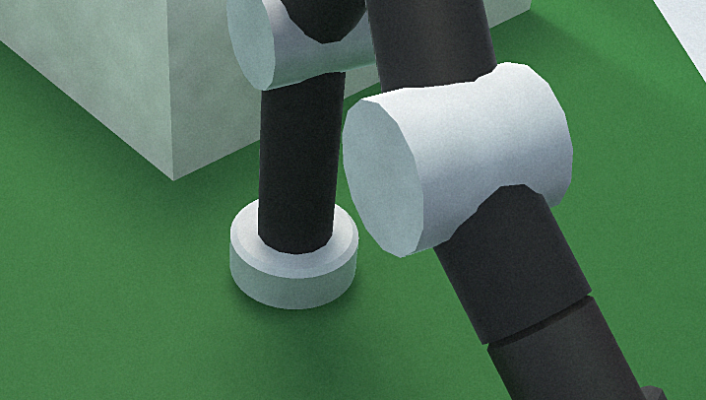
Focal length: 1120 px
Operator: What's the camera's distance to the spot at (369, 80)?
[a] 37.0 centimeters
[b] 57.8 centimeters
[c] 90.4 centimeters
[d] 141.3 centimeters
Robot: [c]
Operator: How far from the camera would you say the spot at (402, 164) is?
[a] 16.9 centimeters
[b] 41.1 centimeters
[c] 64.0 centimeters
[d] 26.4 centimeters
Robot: [b]
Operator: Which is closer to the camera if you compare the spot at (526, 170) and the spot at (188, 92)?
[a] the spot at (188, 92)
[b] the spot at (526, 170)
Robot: [b]
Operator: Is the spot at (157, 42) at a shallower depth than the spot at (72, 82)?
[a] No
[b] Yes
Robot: [b]
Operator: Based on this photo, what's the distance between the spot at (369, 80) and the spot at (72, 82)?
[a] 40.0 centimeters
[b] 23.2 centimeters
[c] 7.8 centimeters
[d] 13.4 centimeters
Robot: [b]
